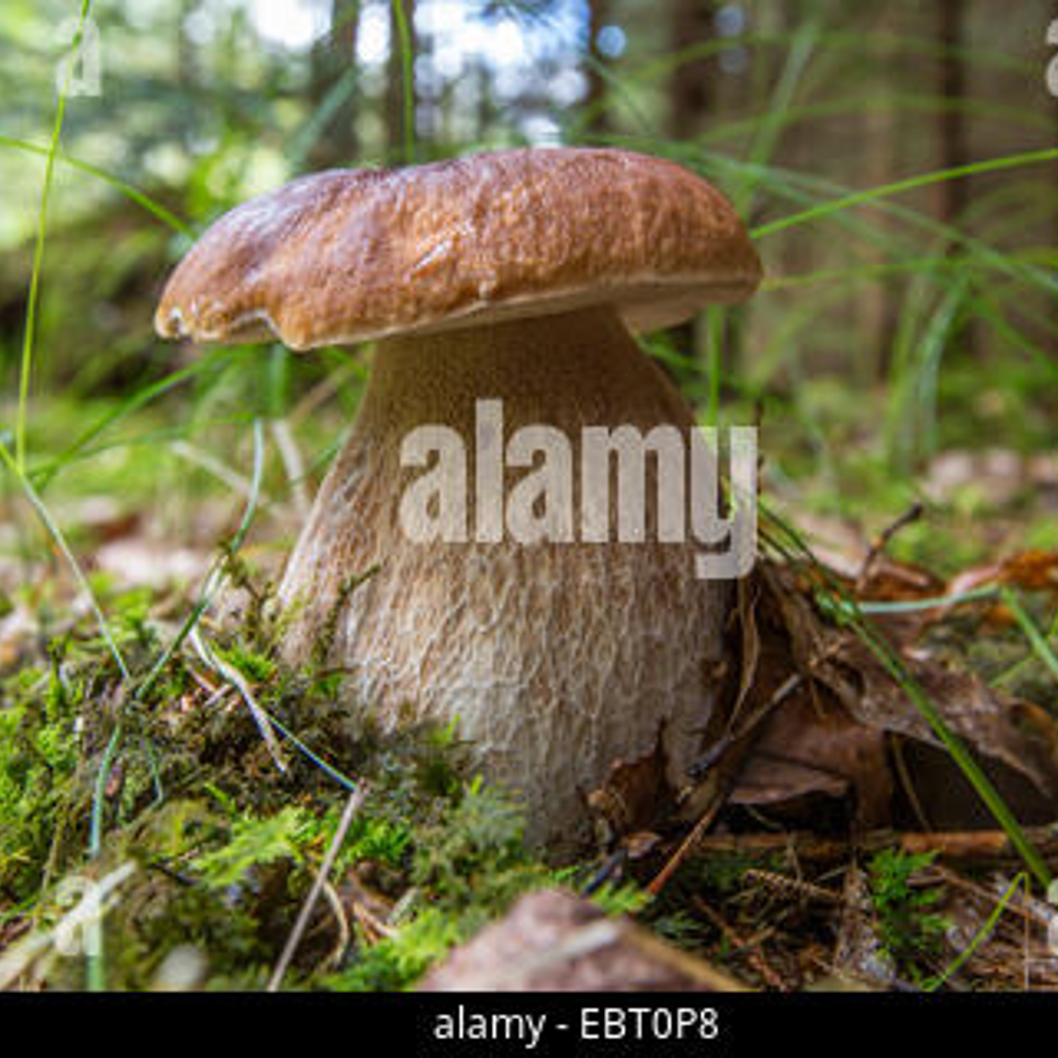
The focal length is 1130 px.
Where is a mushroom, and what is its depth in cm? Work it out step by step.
Pixel: (547, 362)
Edges: (434, 170), (573, 844)
Apparent size = √((573 - 434)² + (844 - 170)²) = 688 px
Actual size ≈ 13.5 cm
Distance from the camera = focal length × actual size / apparent size = 1130 × 13.5 / 688 = 22.2 cm
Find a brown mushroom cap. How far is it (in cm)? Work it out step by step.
Pixel: (461, 249)
Edges: (170, 282), (738, 223)
Apparent size = √((738 - 170)² + (282 - 223)²) = 571 px
Actual size ≈ 9.7 cm
Distance from the camera = focal length × actual size / apparent size = 1130 × 9.7 / 571 = 19.2 cm
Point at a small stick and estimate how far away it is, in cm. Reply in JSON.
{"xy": [970, 844], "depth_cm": 22.7}
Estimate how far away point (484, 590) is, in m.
0.23
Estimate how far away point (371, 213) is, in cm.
19.3
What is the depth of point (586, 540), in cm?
22.9
